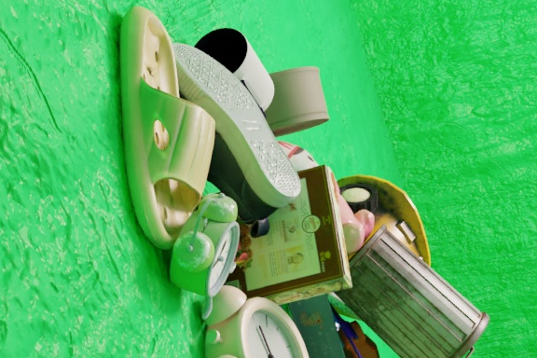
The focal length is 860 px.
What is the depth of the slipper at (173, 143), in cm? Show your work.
Opposite edges: (148, 9), (161, 249)
Physical size parallel to the image plane ~ 23.9 cm
Size in the image = sqrt((161 - 148)**2 + (249 - 9)**2) = 240 px
Distance = focal length * physical size / size in the image = 860 * 23.9 / 240 = 85.6 cm
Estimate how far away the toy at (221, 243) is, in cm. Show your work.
Opposite edges: (208, 194), (217, 292)
Physical size parallel to the image plane ~ 10.8 cm
Size in the image = sqrt((217 - 208)**2 + (292 - 194)**2) = 98 px
Distance = focal length * physical size / size in the image = 860 * 10.8 / 98 = 94.8 cm
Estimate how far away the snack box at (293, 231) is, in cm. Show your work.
Opposite edges: (298, 171), (298, 301)
Physical size parallel to the image plane ~ 15.0 cm
Size in the image = 301 - 171 = 130 px
Distance = focal length * physical size / size in the image = 860 * 15.0 / 130 = 99.2 cm
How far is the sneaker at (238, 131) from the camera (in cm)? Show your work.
Opposite edges: (174, 42), (268, 216)
Physical size parallel to the image plane ~ 22.4 cm
Size in the image = sqrt((268 - 174)**2 + (216 - 42)**2) = 198 px
Distance = focal length * physical size / size in the image = 860 * 22.4 / 198 = 97.3 cm
